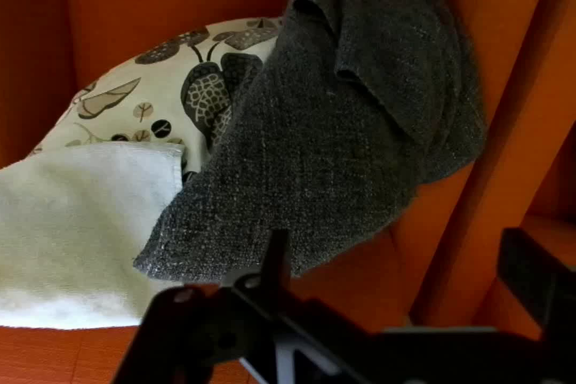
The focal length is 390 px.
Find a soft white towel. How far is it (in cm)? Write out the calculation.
Pixel: (72, 203)
Opposite edges: (81, 145), (81, 327)
Apparent size = 327 - 145 = 182 px
True size ≈ 17.1 cm
Depth = focal length × true size / apparent size = 390 × 17.1 / 182 = 36.6 cm
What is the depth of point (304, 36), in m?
0.34
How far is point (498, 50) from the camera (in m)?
0.47
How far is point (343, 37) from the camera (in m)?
0.33
